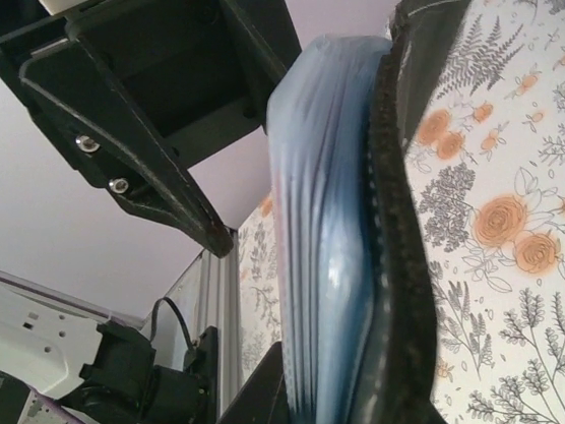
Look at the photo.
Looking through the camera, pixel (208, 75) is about 17 centimetres away.
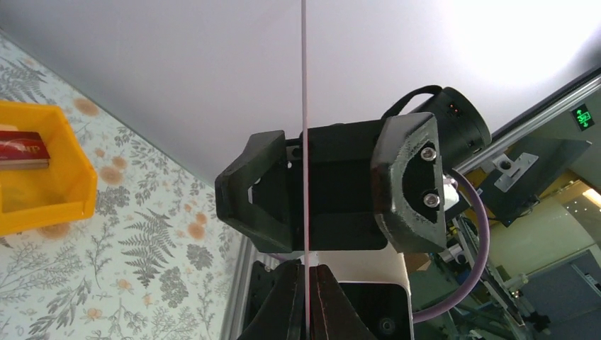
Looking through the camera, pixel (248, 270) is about 69 centimetres away.
